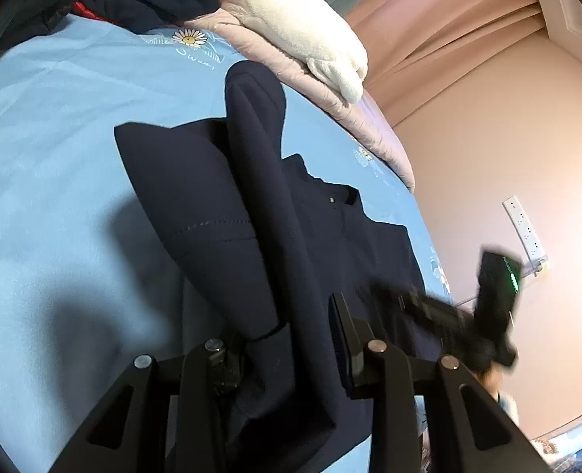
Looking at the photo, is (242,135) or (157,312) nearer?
(242,135)

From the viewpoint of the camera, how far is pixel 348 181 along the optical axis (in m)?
0.477

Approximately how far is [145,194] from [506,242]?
124.6 centimetres

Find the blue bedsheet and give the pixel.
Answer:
(51, 145)

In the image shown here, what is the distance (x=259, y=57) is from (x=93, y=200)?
0.521 meters

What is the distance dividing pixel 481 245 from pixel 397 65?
1184mm

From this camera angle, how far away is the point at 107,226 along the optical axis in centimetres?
14.3

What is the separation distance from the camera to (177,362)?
0.069 meters

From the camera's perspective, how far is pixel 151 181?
0.070 meters

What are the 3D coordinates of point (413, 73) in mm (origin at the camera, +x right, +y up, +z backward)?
(787, 1073, -1165)

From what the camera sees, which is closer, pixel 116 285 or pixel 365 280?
pixel 116 285

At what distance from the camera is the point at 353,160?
0.580m

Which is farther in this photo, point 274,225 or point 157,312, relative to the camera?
point 157,312

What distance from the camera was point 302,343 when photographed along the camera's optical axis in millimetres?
86

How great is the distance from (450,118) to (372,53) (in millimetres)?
607

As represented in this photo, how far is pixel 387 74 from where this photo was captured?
1.212 metres

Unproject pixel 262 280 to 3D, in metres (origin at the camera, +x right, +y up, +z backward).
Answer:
(-0.010, -0.016, -0.087)

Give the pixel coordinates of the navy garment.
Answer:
[205,200]

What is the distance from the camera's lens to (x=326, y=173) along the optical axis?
42.6 cm
